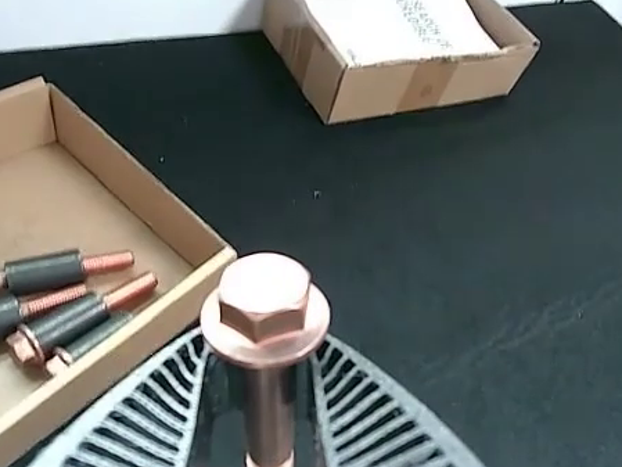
Not the pixel distance, the real one: how far is the spot at (261, 21) from the spot at (171, 27)? -> 3.8 in
Not the pixel distance, the real one: how far is the spot at (189, 92) from the spot at (553, 158)? -> 14.1 in
Not the pixel distance, the real one: how far is the spot at (118, 72) from the spot at (175, 137)? -> 4.0 in
Give me the depth of the spot at (467, 334). -> 17.7 in
Am I right that the spot at (175, 137) is closer to the camera than the spot at (261, 21), or not? Write 1 for yes and 0 for no. -> 1
Depth to the spot at (118, 72), please. -> 22.6 in
